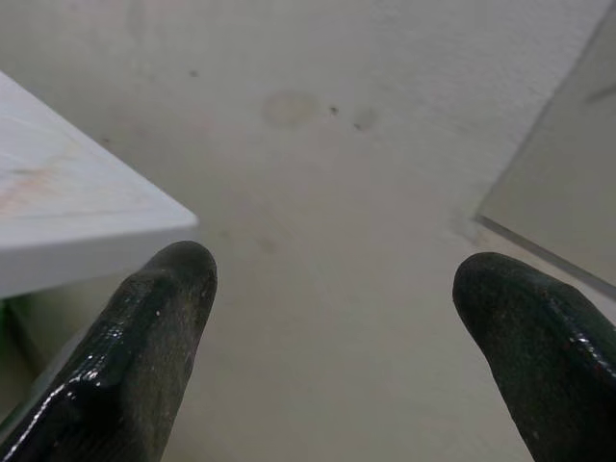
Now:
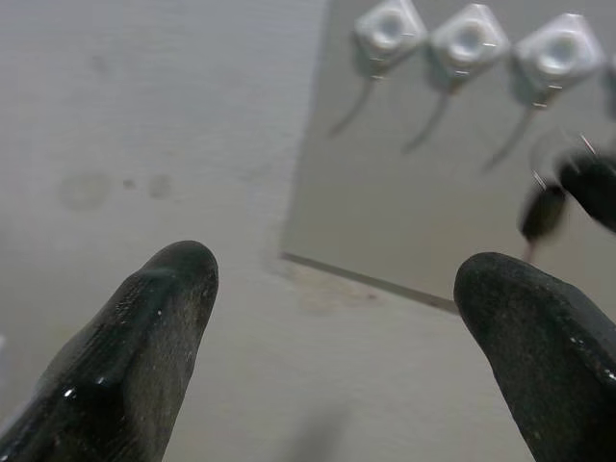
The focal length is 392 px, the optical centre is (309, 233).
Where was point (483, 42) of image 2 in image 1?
out of view
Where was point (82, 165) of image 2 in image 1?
[293, 84]
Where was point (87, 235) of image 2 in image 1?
[276, 151]
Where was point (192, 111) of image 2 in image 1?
[427, 48]
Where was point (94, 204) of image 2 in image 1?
[293, 124]
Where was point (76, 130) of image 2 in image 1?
[298, 49]
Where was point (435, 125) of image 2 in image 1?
out of view
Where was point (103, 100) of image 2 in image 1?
[335, 24]
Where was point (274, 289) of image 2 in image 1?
[456, 251]
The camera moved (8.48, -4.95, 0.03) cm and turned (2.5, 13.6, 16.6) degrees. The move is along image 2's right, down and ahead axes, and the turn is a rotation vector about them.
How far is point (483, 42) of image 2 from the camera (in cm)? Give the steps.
Match in image 1: out of view, so can't triangulate
Estimated depth ≈ 28.3 cm
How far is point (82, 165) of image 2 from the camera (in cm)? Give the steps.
Match in image 1: (293, 84)
Lens distortion: small
With the camera's turn undone = (293, 84) rotated by (-2.5, -13.6, -16.6) degrees = (157, 121)
Disparity in x = 157 - 82 = 75 px
Pixels from centre = 157 - 309 = -152 px
Depth = (focal length · move right - pixels from centre · move ahead) / disparity = (392 · 8.48 - (-152) · 0.03) / 75 = (3324.16 - (-4.56)) / 75 = 3328.72 / 75 = 44.4 cm
